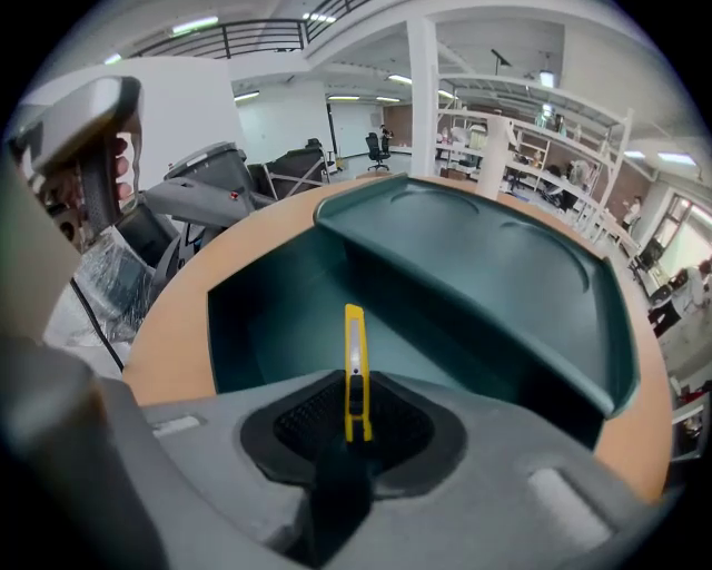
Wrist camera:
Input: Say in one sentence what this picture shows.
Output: A fisheye view from a grey gripper shows a yellow utility knife in front of a dark green container in a large indoor workspace.
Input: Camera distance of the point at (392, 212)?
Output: approximately 139 mm
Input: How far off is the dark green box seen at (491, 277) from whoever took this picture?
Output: approximately 83 mm
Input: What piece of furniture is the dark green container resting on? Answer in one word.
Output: Table
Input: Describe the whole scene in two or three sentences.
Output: A grey gripper with a black textured part fills the bottom of a round fisheye view, with a yellow utility knife upright at its centre. Beyond it, a dark green container sits on a wood-coloured round-looking table, and a hand holds a grey device at the left. The background is a large white room with ceiling lights, shelving, office chairs and a few people.
